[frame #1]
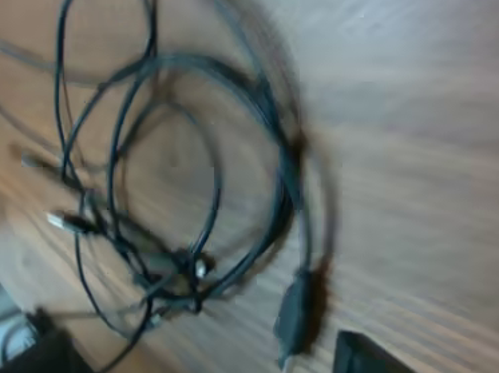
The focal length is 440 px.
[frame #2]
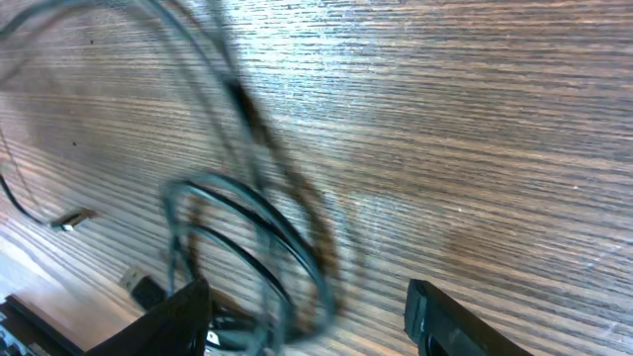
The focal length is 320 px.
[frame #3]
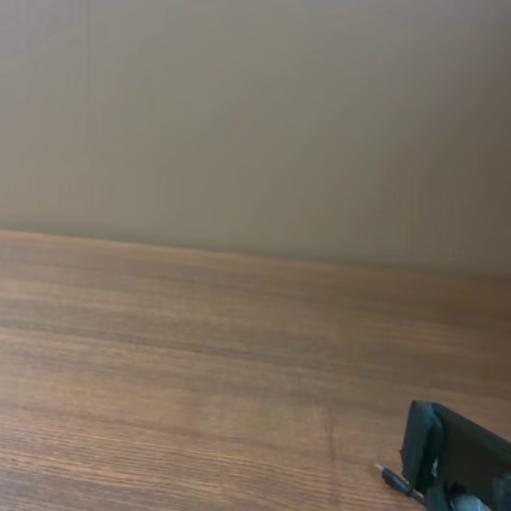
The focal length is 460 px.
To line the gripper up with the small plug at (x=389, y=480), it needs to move 13.2 cm right.
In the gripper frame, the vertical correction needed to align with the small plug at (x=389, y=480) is 19.7 cm down.
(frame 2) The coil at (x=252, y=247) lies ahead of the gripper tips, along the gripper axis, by 4.7 cm.
